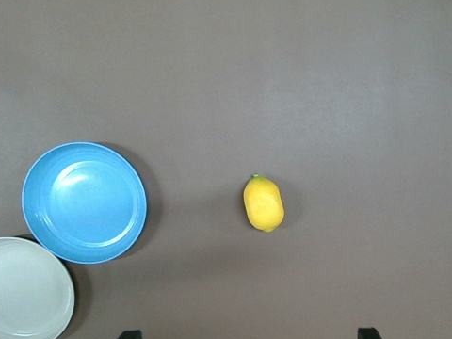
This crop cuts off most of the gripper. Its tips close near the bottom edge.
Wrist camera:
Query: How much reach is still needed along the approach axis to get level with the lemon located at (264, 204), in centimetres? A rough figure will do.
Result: 40 centimetres.
